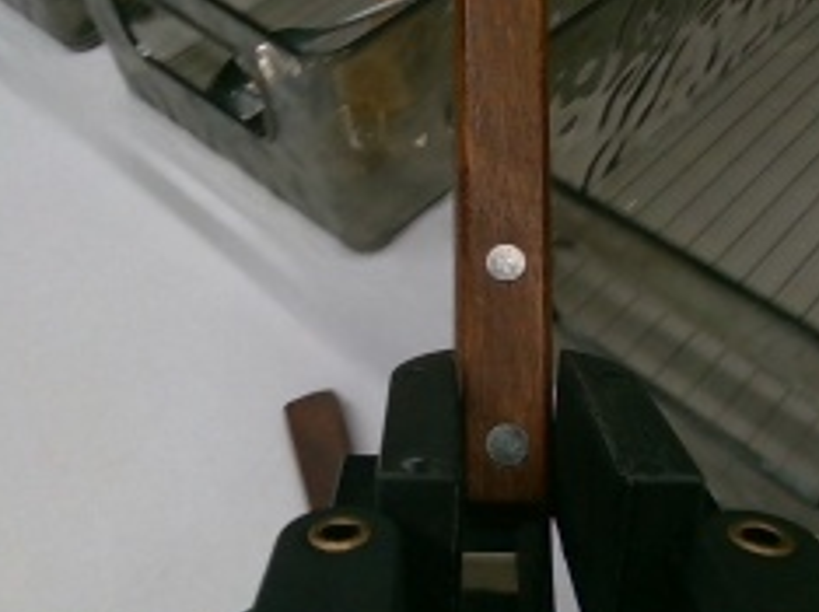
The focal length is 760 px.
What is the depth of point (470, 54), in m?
0.103
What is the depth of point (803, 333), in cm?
13.7
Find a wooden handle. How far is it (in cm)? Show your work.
Position in the image: (505, 351)
Edges: (460, 230), (547, 230)
Apparent size = 547 - 460 = 87 px
Actual size ~ 1.1 cm
Distance = focal length * actual size / apparent size = 760 * 1.1 / 87 = 9.6 cm
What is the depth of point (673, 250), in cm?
14.8
